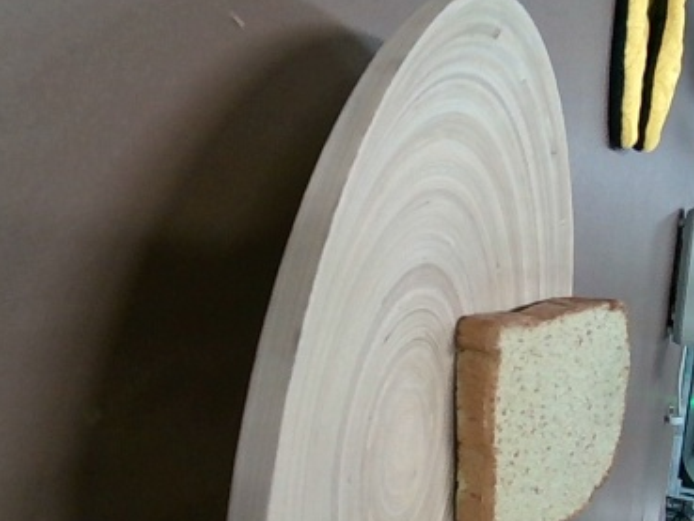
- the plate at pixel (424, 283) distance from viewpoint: 249 mm
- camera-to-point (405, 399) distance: 249 mm
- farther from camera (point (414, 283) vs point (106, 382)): point (414, 283)
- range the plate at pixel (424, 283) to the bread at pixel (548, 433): 116 mm
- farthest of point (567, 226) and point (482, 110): point (567, 226)
